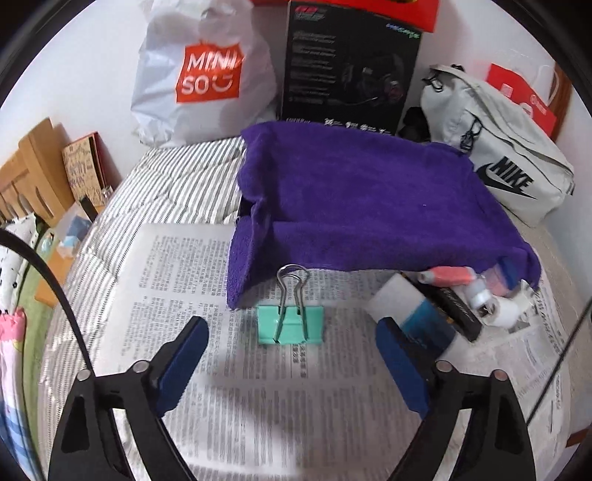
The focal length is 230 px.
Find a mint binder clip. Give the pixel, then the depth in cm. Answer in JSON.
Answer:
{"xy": [289, 324], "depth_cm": 13.5}

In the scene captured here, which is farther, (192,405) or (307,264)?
(307,264)

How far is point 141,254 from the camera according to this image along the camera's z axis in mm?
169

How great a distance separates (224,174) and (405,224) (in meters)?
0.209

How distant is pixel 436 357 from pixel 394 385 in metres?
0.034

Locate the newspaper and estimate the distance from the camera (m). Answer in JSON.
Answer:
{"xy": [178, 274], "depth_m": 0.162}

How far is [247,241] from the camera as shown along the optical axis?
5.36 inches

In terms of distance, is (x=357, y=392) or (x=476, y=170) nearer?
(x=357, y=392)

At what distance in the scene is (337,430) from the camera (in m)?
0.104

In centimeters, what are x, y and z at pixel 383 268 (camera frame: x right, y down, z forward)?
(7.4, 0.9, 17.5)

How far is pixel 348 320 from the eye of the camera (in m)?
0.152

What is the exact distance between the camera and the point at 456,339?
0.354 feet

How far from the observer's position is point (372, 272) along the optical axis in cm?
17.7

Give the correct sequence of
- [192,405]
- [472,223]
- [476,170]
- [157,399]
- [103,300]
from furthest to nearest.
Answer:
[476,170] → [472,223] → [103,300] → [192,405] → [157,399]

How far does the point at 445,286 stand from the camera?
154 mm

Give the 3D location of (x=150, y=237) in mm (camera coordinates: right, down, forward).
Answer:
(-131, -18, 179)

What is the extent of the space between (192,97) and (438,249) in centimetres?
32.4

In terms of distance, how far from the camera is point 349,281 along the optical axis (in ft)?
0.562

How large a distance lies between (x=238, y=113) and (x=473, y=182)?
1.203 feet
